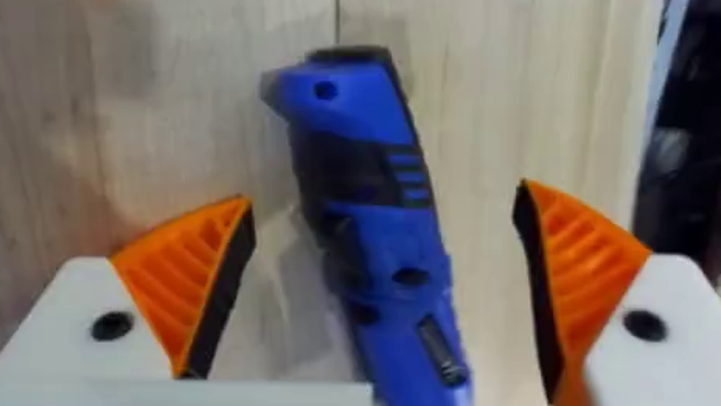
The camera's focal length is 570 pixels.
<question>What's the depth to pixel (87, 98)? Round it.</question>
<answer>17cm</answer>
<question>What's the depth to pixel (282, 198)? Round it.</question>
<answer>22cm</answer>
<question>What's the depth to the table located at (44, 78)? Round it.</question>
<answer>16cm</answer>
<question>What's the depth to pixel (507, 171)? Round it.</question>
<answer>33cm</answer>
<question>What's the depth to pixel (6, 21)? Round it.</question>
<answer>15cm</answer>
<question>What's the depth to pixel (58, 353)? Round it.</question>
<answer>14cm</answer>
